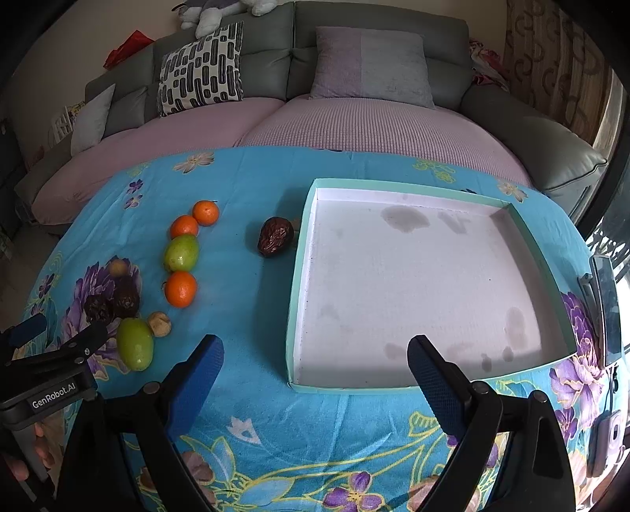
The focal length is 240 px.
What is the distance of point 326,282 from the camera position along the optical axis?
22.1 cm

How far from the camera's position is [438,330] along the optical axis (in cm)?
18.6

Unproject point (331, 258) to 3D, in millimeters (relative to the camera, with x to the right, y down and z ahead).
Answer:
(17, -13, 238)

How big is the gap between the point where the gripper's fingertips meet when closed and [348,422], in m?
0.080

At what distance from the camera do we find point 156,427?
0.047 metres

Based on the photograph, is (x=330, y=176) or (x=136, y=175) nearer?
(x=330, y=176)

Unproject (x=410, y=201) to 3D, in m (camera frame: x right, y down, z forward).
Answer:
(0.123, -0.089, 0.283)

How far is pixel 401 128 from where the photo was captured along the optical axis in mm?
443

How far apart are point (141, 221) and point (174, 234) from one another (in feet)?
0.371

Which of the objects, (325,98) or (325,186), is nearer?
(325,186)

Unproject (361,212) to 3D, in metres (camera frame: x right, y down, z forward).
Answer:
(0.057, -0.070, 0.279)

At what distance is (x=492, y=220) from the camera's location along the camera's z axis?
0.272 metres

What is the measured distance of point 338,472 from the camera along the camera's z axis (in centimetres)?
12.5

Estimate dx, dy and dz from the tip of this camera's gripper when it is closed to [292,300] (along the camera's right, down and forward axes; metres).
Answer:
(-0.017, -0.014, 0.049)

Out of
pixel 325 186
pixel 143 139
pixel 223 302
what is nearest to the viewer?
pixel 223 302

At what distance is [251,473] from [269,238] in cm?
20.8

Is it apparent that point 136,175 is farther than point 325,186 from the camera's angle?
Yes

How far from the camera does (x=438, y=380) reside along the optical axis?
76mm

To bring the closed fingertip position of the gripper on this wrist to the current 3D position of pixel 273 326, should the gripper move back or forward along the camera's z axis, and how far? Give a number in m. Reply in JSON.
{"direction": "forward", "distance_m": 0.069}

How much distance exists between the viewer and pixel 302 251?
0.690 ft

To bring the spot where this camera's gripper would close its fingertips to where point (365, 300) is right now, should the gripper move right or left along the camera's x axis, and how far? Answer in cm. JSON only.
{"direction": "right", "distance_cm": 4.4}

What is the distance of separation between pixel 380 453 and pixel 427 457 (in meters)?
0.038

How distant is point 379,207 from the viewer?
0.930 ft

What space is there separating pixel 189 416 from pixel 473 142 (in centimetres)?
66.3

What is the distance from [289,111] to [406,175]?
42.2 cm

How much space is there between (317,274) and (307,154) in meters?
0.246

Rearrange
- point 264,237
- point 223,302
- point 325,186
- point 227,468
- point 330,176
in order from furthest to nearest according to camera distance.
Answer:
point 330,176 > point 325,186 > point 264,237 > point 223,302 > point 227,468
